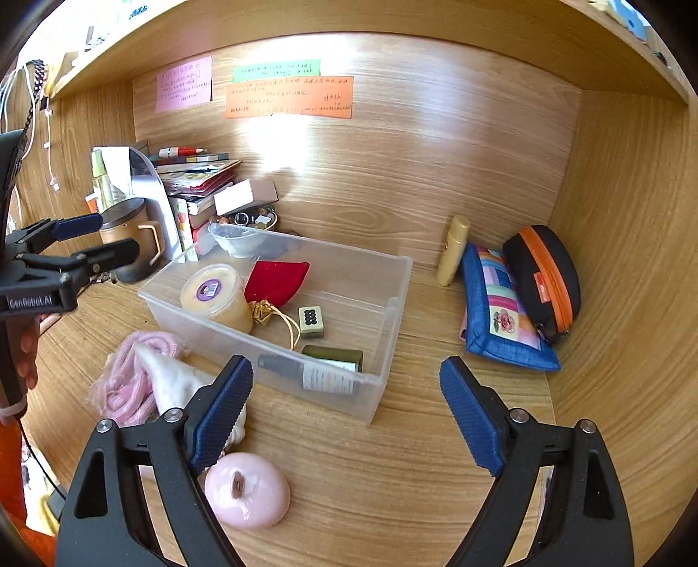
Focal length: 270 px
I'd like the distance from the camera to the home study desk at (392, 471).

18.4 cm

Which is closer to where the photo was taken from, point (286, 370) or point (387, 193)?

Point (286, 370)

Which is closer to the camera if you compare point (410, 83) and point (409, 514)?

Point (409, 514)

